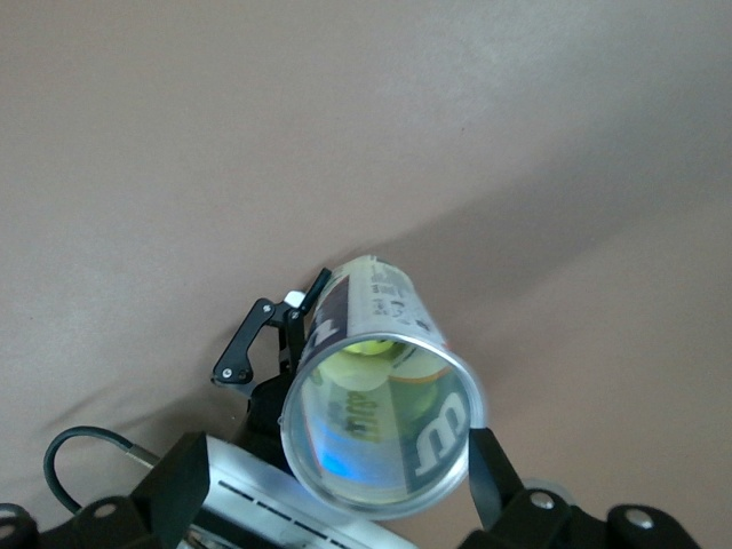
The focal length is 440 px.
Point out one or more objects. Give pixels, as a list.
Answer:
- clear tennis ball can (378, 400)
- yellow tennis ball (368, 349)

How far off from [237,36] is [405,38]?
0.411 ft

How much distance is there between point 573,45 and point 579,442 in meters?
0.337

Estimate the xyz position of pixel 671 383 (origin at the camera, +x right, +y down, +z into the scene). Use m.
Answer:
(0.272, 0.096, 0.393)

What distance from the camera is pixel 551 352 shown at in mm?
383

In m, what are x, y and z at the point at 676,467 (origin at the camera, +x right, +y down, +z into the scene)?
(0.287, 0.178, 0.409)

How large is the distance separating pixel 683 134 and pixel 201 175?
38.3cm

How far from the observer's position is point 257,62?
0.330m

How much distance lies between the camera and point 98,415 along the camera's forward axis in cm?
37.5

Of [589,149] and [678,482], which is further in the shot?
[678,482]

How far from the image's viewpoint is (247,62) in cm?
33.0

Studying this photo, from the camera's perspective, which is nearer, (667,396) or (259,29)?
(259,29)

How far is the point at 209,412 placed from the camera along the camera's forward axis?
379 mm

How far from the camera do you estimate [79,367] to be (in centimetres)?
36.6

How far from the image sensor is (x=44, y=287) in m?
0.353

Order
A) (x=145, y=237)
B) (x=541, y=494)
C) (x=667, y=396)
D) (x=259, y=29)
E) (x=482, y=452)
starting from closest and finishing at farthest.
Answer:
(x=541, y=494)
(x=482, y=452)
(x=259, y=29)
(x=145, y=237)
(x=667, y=396)

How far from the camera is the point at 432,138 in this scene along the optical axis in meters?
0.345

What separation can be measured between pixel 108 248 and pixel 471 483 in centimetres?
32.9
